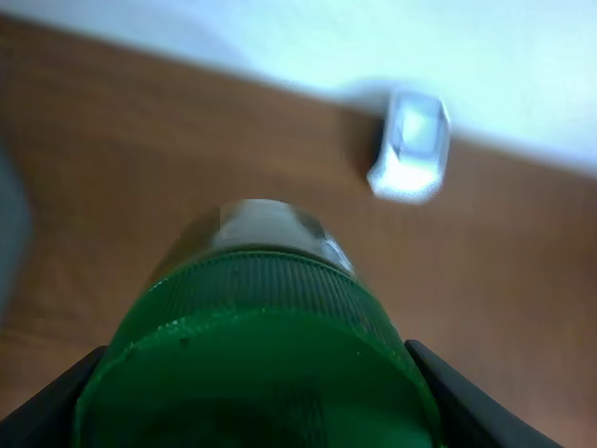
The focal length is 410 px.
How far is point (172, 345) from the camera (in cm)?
6.7
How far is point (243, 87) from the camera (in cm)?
61.9
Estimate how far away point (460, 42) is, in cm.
50.1
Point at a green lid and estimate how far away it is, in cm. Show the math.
Pixel: (258, 360)
Opposite edges: (108, 349), (404, 349)
Span in pixels = 404 − 108 = 296 px
Physical span ≈ 5.3 cm
Distance = focal length × physical span ÷ span in pixels = 410 × 5.3 ÷ 296 = 7.3 cm
